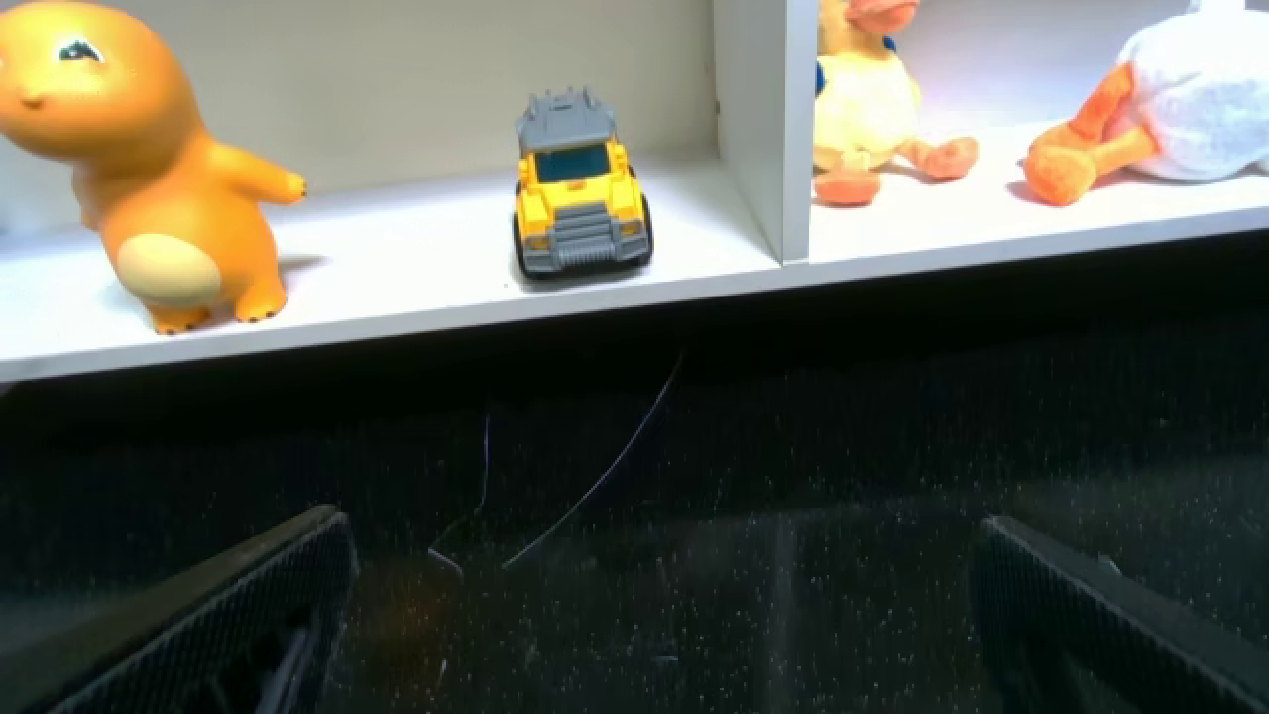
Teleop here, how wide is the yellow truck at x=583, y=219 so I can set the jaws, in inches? 2 inches
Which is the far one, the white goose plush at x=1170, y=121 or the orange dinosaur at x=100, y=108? the white goose plush
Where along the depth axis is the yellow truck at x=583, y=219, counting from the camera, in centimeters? 28 centimeters
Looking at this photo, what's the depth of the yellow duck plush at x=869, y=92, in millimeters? 324 millimeters
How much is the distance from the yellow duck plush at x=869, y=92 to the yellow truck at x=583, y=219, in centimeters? 17 centimeters
